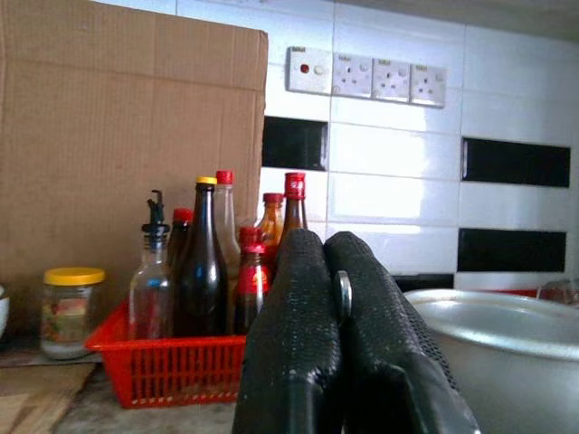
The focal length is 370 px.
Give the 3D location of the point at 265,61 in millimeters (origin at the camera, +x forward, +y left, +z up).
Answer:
(650, 43, 268)

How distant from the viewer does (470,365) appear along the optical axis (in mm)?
350

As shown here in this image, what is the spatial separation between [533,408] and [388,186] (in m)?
0.462

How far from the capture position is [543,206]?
32.01 inches

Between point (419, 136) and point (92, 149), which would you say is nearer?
point (92, 149)

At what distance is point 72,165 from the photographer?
588mm

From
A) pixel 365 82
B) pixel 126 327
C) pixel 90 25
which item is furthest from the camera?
pixel 365 82

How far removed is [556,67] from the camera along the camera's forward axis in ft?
2.713

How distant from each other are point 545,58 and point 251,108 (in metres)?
0.681

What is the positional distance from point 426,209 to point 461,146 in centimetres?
15.5

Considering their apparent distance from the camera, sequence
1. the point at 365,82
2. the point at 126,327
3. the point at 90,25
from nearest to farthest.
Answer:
the point at 126,327 < the point at 90,25 < the point at 365,82

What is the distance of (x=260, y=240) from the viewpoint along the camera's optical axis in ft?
1.663

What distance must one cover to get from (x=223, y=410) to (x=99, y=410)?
0.136 m

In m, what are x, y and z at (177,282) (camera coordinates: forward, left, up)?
(0.462, 0.141, -0.086)

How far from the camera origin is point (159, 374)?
40.6 cm

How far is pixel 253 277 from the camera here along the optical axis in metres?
0.462

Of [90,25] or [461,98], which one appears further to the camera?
[461,98]

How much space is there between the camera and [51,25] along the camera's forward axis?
1.887ft

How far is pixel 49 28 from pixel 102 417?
0.566 m

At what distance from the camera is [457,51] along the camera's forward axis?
2.511ft

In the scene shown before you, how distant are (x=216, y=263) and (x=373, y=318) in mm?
430

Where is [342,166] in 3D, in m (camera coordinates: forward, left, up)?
(0.707, -0.100, 0.090)

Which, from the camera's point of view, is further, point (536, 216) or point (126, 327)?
point (536, 216)
